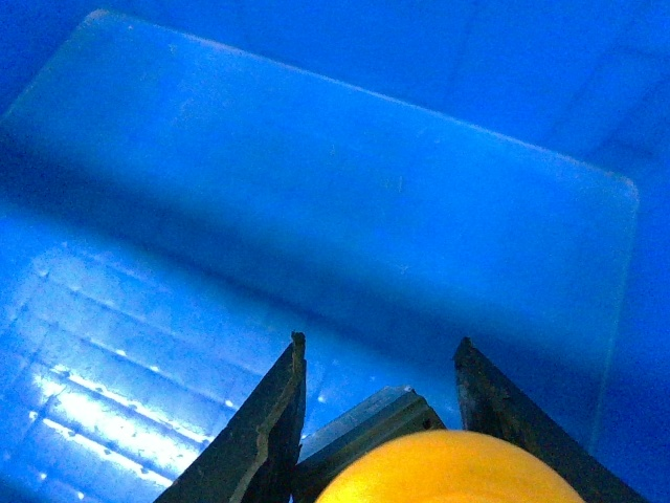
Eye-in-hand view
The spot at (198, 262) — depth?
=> 24.8 cm.
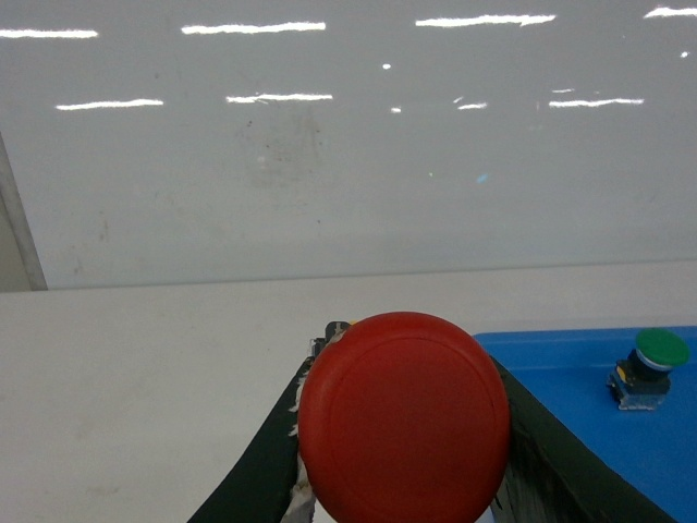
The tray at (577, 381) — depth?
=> 41.2 cm.
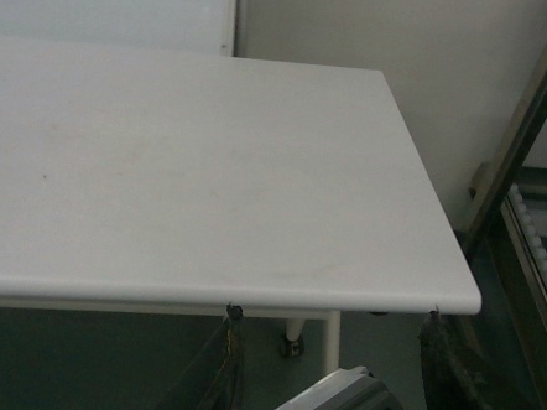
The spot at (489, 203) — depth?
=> 119.0 cm.
